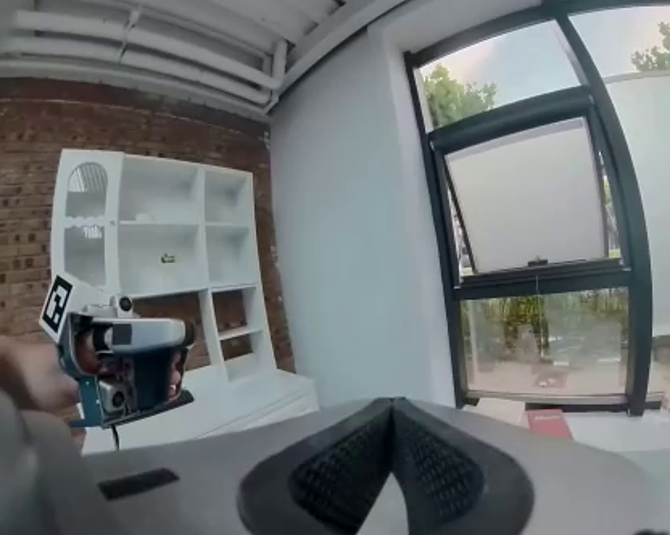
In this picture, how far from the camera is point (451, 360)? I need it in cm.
114.7 cm
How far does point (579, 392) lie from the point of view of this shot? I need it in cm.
73.3 cm
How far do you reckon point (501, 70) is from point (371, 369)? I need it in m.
1.810 m
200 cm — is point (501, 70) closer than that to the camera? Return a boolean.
true
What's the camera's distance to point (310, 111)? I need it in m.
1.532 m
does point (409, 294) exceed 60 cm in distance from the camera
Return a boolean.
true
